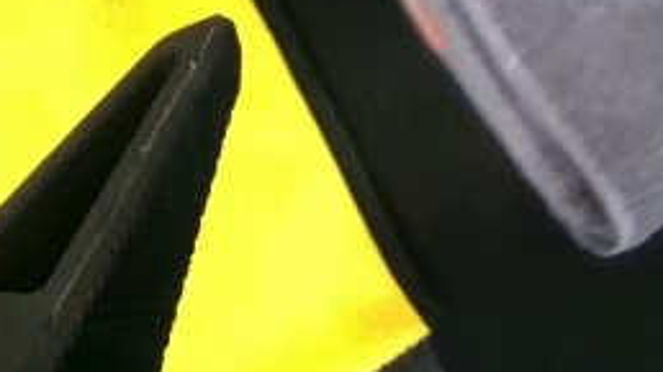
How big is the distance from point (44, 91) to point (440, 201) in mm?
126

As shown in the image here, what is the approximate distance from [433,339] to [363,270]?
0.036 metres

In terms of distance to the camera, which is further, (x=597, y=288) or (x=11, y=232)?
(x=597, y=288)

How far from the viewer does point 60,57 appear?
0.836ft

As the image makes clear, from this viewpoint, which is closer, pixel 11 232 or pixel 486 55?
pixel 11 232

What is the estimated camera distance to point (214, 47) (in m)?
0.118

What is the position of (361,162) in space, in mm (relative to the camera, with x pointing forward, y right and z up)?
(273, 11, 8)

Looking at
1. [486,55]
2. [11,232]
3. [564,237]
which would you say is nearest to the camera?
[11,232]

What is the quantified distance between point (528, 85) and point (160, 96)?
0.587 ft

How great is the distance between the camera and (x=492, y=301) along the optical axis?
0.285 m

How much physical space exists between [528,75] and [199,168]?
0.567 ft

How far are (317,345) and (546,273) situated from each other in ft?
0.274

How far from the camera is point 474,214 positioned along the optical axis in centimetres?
28.3

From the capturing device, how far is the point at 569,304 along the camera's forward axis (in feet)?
0.952

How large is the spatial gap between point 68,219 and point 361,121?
19.0cm

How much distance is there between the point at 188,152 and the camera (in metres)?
0.108

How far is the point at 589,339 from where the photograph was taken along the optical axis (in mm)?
292

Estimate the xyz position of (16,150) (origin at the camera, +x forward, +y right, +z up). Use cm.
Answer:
(25.4, -8.8, 1.1)

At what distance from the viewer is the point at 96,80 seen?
0.256 metres

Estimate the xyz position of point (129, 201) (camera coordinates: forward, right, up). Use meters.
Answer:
(0.092, -0.021, -0.001)

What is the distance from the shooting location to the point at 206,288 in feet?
0.868

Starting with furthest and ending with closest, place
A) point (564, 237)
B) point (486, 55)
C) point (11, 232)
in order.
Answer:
point (564, 237), point (486, 55), point (11, 232)
